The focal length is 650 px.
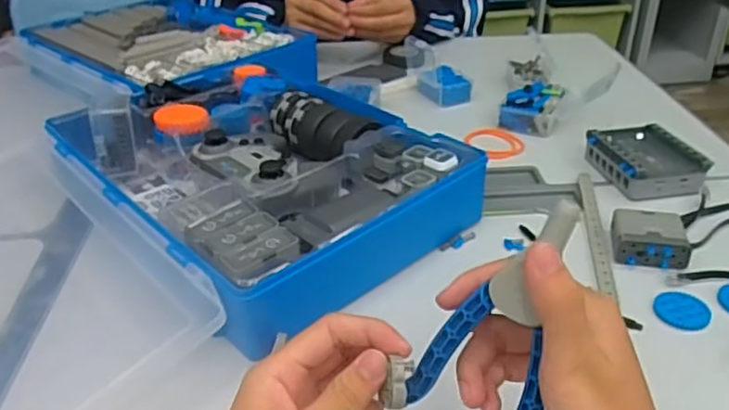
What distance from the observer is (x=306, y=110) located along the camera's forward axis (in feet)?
2.169

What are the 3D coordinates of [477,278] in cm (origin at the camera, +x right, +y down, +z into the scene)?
(5.5, 3.6, 31.8)

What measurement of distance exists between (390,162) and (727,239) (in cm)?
29.6

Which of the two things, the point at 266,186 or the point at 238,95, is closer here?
the point at 266,186

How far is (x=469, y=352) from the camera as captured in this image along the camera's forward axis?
33.4cm

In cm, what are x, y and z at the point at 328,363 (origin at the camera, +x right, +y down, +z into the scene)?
(-1.8, 8.1, 33.3)

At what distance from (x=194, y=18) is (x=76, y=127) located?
0.387 m

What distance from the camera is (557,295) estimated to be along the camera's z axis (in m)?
0.280

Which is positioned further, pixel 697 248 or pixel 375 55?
pixel 375 55

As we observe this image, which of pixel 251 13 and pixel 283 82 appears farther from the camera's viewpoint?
pixel 251 13

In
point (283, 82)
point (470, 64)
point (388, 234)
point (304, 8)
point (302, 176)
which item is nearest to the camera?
point (388, 234)

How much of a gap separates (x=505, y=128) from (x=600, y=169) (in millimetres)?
128

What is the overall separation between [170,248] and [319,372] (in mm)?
185

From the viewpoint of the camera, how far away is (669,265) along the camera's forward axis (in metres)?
0.525

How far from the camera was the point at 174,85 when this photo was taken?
27.86 inches

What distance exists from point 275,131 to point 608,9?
189.2 cm

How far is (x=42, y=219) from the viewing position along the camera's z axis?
671 mm

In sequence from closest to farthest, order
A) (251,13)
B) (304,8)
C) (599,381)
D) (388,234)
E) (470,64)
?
(599,381) → (388,234) → (304,8) → (251,13) → (470,64)

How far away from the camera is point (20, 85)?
91.4cm

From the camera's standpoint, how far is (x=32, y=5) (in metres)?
1.373

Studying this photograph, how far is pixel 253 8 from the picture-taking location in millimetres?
993

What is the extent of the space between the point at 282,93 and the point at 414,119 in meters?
0.202

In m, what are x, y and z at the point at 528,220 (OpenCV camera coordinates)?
(0.149, 0.014, 0.588)
